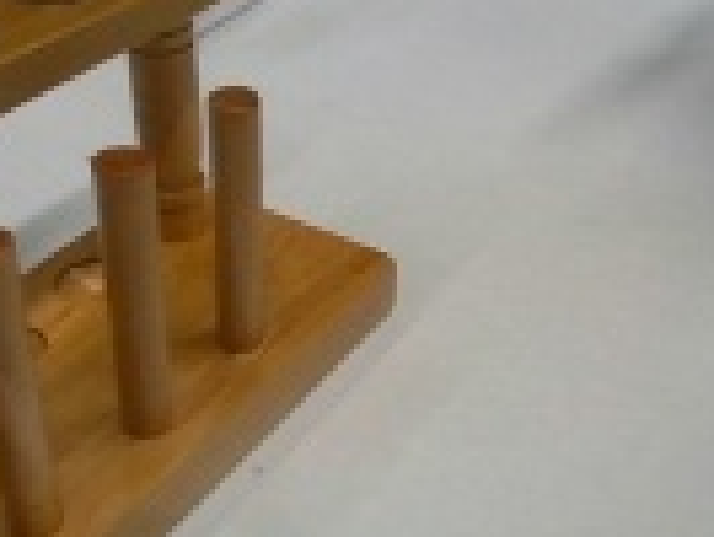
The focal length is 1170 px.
Let me know whether the surface at (367, 163) is farther from the camera than 200mm.

Yes

Work out how far the surface at (93, 34) is from the surface at (577, 281).

Around 137mm

Need depth of the surface at (222, 459) from the camera.

Around 231mm

Range to the surface at (582, 340)?

Around 271mm

Pick the farther one: the surface at (577, 281) or the surface at (51, 373).

The surface at (577, 281)

